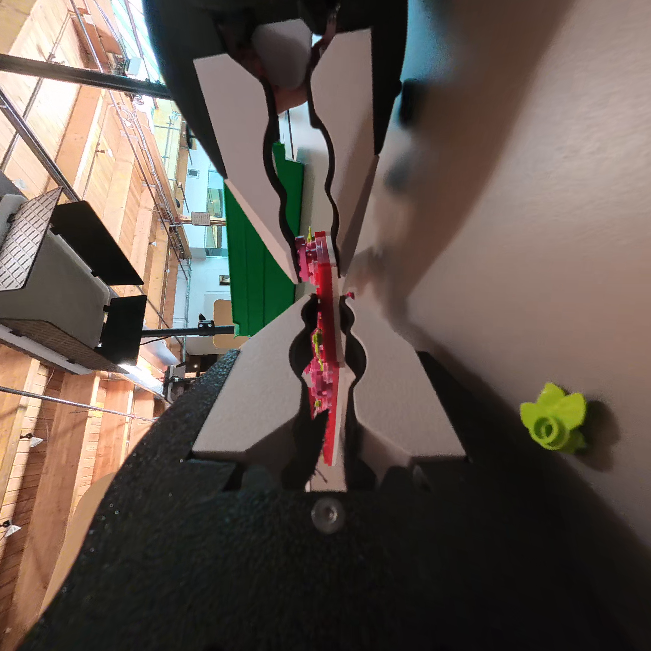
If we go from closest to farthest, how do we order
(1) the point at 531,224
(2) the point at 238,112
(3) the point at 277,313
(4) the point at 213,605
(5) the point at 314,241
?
(4) the point at 213,605 → (1) the point at 531,224 → (2) the point at 238,112 → (5) the point at 314,241 → (3) the point at 277,313

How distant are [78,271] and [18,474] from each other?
14.186ft

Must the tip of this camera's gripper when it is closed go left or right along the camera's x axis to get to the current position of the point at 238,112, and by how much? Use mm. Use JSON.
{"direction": "left", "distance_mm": 36}

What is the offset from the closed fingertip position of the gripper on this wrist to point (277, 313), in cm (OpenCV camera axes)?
(-8.4, -0.5, 32.0)

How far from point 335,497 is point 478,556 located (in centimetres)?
2.5

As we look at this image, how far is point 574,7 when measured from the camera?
0.062 metres

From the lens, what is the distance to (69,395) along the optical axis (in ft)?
12.444

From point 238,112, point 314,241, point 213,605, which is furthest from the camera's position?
point 314,241

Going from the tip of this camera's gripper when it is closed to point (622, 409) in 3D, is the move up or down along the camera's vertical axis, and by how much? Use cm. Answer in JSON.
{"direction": "down", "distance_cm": 3.2}

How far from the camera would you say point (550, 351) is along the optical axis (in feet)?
0.224

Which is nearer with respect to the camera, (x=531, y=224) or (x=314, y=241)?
(x=531, y=224)

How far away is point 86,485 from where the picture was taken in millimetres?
4309

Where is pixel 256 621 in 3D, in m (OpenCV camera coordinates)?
(-0.010, 0.042, 0.039)

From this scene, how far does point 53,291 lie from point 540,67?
64.6cm

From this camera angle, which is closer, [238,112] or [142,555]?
[142,555]

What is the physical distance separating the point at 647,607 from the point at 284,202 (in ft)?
0.539

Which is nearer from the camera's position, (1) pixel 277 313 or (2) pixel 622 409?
(2) pixel 622 409

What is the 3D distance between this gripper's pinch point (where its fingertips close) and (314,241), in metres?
0.035

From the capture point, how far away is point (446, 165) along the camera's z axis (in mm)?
103

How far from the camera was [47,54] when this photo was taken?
3670 mm

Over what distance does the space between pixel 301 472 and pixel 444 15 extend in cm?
20.5

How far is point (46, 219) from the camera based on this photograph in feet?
1.216

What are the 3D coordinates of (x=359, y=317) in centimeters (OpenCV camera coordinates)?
(1.4, -0.3, 11.3)

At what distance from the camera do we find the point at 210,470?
6.0cm

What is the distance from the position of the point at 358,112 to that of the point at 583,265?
0.334 feet

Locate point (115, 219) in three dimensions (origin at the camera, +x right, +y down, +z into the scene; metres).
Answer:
(-3.816, -1.919, 4.962)

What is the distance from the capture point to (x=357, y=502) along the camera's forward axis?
0.168 ft
